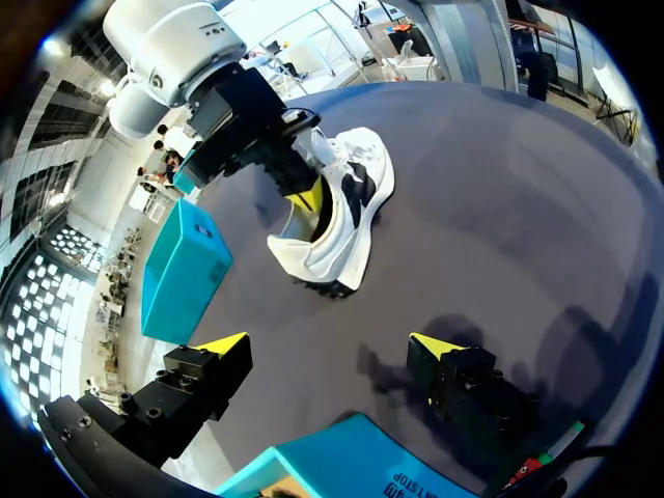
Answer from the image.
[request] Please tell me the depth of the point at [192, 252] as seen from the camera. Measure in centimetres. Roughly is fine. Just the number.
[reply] 40
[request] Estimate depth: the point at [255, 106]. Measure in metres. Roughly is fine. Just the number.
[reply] 0.15
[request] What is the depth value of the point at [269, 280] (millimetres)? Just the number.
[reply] 381
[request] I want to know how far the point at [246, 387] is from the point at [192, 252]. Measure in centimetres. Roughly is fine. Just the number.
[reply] 29
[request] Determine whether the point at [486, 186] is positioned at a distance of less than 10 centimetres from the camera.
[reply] No
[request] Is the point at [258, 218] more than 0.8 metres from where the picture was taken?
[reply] No
